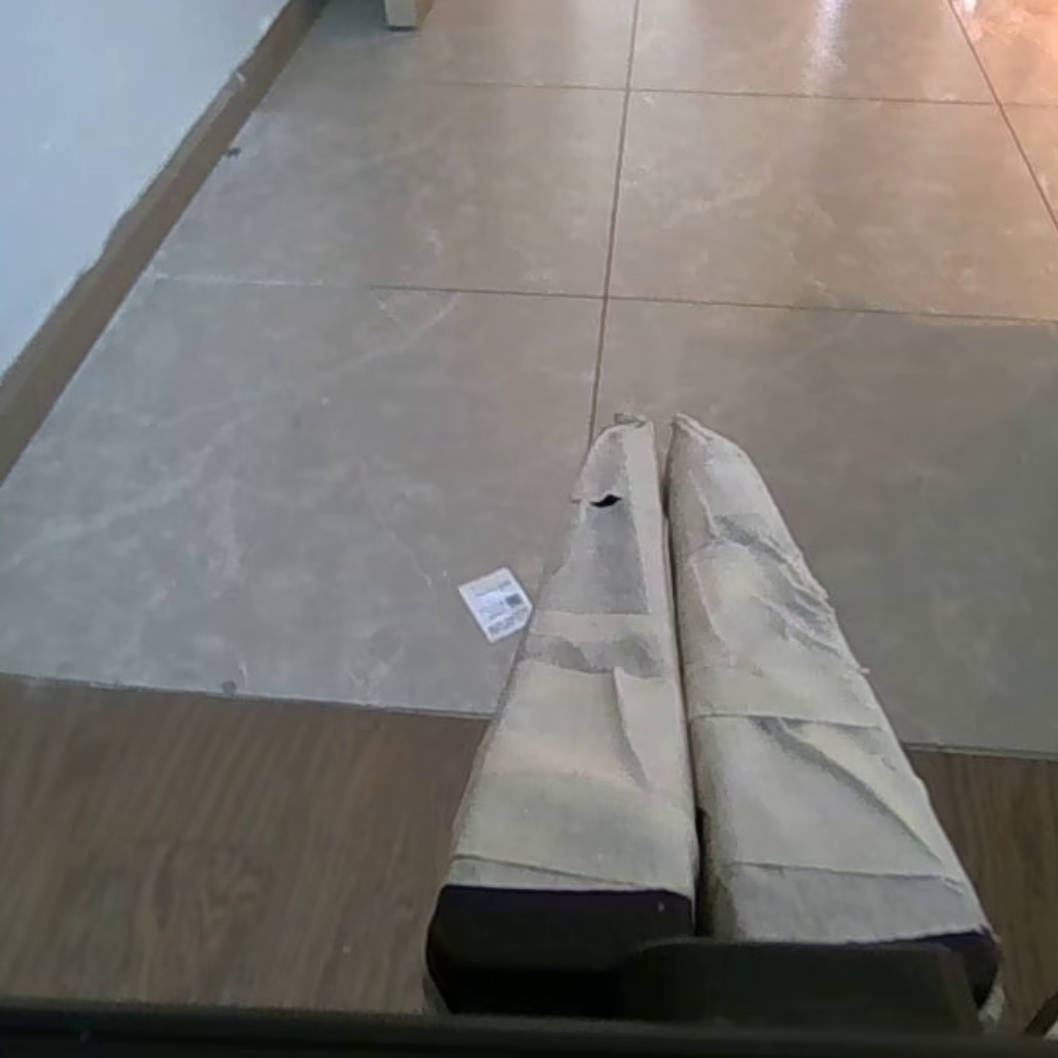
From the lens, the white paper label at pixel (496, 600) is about 94.7cm away.
